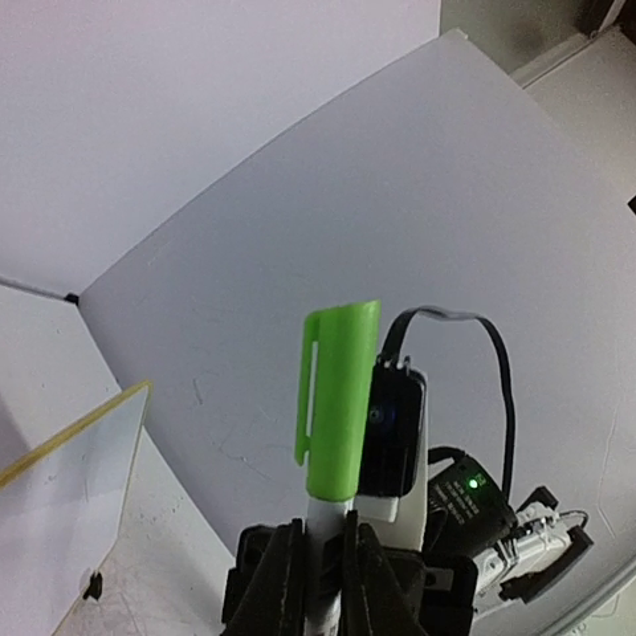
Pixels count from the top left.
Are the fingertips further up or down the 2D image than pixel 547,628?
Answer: up
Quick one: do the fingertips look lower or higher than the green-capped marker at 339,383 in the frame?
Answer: lower
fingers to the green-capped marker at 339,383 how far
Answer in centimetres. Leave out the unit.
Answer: 3.8
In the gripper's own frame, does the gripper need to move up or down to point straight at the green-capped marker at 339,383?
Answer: up
